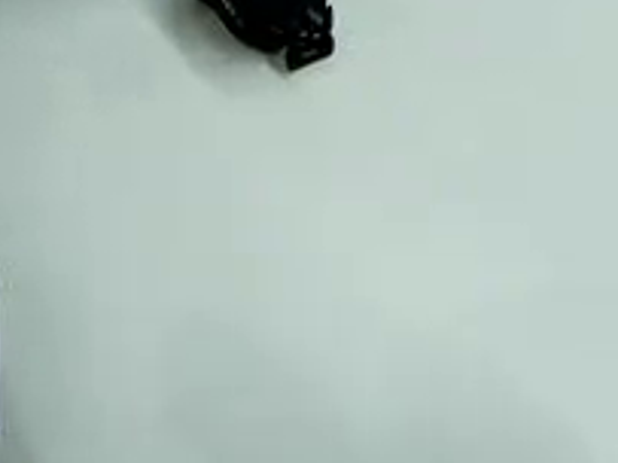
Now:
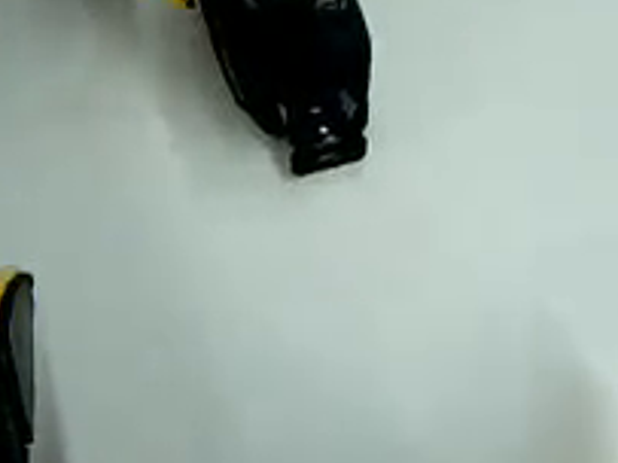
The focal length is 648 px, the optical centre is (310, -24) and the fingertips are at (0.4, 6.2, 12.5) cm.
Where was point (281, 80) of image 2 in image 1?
[270, 9]
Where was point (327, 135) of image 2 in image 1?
[307, 37]
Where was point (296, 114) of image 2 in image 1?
[284, 28]
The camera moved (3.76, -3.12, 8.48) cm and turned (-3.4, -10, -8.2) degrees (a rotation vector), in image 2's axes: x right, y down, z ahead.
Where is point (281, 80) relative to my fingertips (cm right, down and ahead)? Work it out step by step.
In image 1: (270, 9)
Lens distortion: small
With the camera's turn undone = (270, 9) rotated by (3.4, 10, 8.2) degrees = (382, -27)
Parallax in y = -27 − 80 = -107 px
Pixels from centre = -27 − (-24) = -3 px
Depth = (focal length × move down − pixels from centre × move ahead) ÷ parallax = (648 × (-3.12) − (-3) × 8.48) ÷ (-107) = (-2021.76 − (-25.44)) ÷ (-107) = -1996.32 ÷ (-107) = 18.7 cm
Right of the camera = (x − centre x) × depth ÷ focal length = (281 − 310) × 18.7 ÷ 648 = -0.8 cm
Down from the camera = (y − centre y) × depth ÷ focal length = (80 − (-24)) × 18.7 ÷ 648 = 3.0 cm
From the fingertips = (right, down, depth) − fingertips = (-0.8, 3.0, 18.7) − (0.4, 6.2, 12.5) = (-1.2, -3.2, 6.2) cm
Would closing now pinch that exact spot? no
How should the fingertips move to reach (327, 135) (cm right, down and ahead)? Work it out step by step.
In image 1: (307, 37)
Lens distortion: small
With the camera's turn undone = (307, 37) rotated by (3.4, 10, 8.2) degrees = (415, 6)
Parallax in y = 6 − 135 = -129 px
Pixels from centre = 6 − (-24) = 30 px
Depth = (focal length × move down − pixels from centre × move ahead) ÷ parallax = (648 × (-3.12) − 30 × 8.48) ÷ (-129) = (-2021.76 − 254.4) ÷ (-129) = -2276.16 ÷ (-129) = 17.6 cm
Right of the camera = (x − centre x) × depth ÷ focal length = (327 − 310) × 17.6 ÷ 648 = 0.5 cm
Down from the camera = (y − centre y) × depth ÷ focal length = (135 − (-24)) × 17.6 ÷ 648 = 4.3 cm
From the fingertips = (right, down, depth) − fingertips = (0.5, 4.3, 17.6) − (0.4, 6.2, 12.5) = (0.1, -1.9, 5.1) cm
Would closing now pinch that exact spot? no
